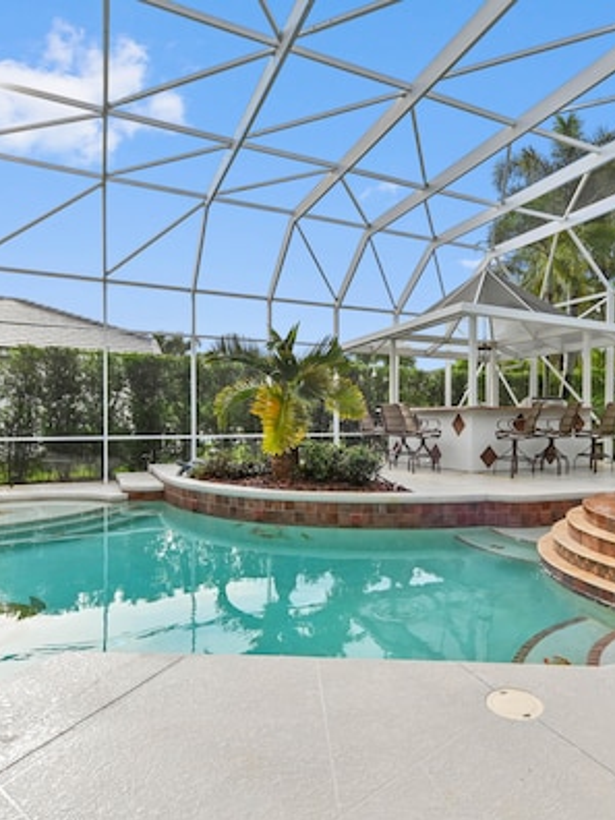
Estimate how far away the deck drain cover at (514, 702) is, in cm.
251.9
